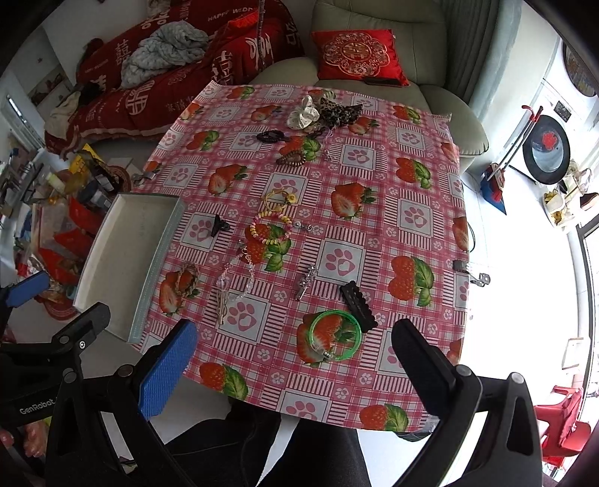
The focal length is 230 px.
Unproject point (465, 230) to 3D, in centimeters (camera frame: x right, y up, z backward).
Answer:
(34.9, 5.1, -36.9)

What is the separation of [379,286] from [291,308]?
143mm

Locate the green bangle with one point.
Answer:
(334, 335)

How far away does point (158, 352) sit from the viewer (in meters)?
0.081

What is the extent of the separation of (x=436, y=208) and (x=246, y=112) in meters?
0.532

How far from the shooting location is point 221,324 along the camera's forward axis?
0.336 meters

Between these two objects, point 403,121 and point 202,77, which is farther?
point 202,77

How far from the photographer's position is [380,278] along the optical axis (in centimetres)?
34.7

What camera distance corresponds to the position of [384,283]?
344 mm

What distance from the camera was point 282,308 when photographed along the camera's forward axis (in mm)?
341

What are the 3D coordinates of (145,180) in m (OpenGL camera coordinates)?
(-0.375, 0.190, -0.474)

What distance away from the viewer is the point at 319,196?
1.351 feet

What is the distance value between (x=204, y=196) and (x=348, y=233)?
0.946 ft

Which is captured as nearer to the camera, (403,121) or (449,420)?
(449,420)

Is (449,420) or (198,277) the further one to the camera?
(198,277)

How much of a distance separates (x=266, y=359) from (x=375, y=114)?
0.619m

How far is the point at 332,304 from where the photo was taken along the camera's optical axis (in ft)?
1.108

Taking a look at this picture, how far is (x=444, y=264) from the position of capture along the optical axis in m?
0.349
